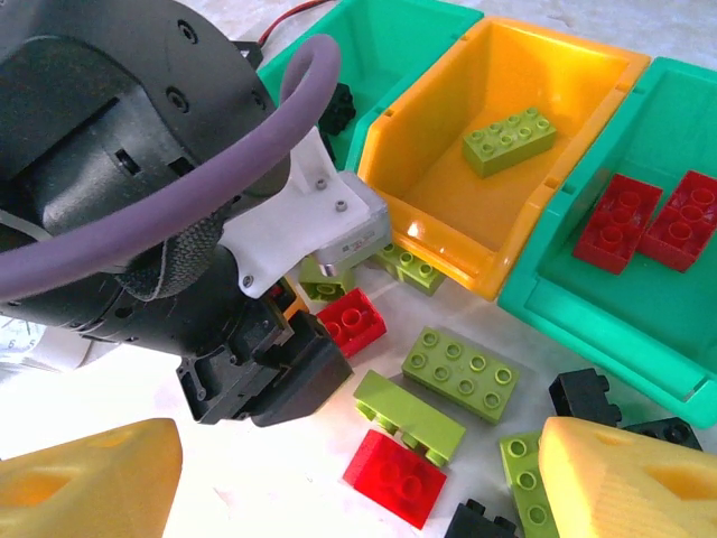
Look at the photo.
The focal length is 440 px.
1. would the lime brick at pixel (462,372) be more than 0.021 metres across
yes
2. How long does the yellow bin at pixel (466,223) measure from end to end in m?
0.182 metres
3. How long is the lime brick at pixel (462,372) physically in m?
0.063 metres
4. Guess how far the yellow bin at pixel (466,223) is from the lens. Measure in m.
0.329 metres
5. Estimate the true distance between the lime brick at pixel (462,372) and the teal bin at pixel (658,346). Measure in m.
0.102 metres
